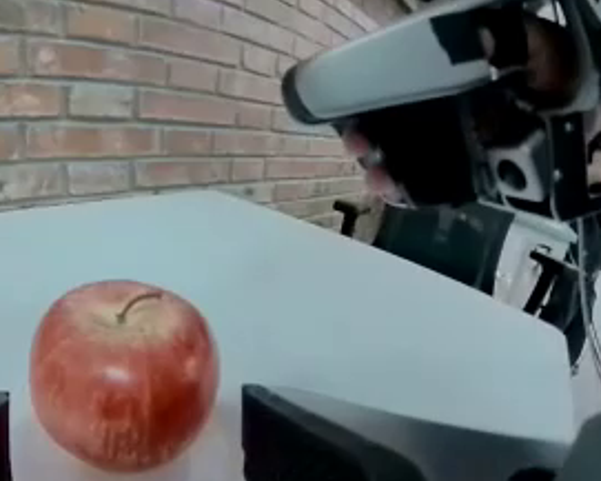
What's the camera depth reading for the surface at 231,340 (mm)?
229

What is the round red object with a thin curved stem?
An apple.

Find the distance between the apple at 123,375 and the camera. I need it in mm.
83

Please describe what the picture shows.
A red apple rests on a pale table beside a brick wall, with dark gripper jaws at the lower edge and a grey and black device at the upper right.

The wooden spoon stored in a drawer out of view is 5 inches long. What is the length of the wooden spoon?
5 inches.

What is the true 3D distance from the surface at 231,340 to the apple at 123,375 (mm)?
149

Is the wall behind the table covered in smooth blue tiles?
No, the wall is made of reddish brick.

